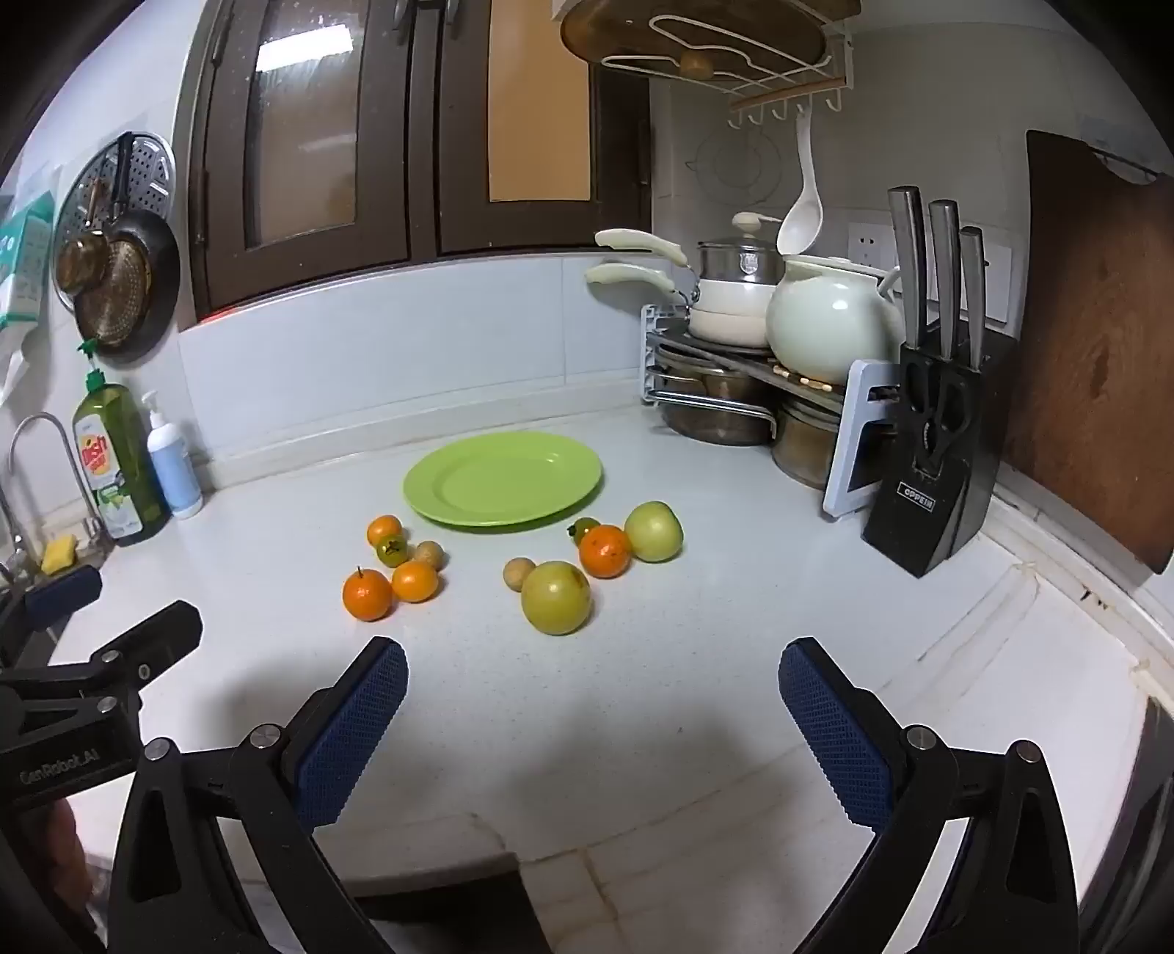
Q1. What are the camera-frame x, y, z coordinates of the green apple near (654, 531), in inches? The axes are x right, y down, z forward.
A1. [1.9, 0.9, 14.0]

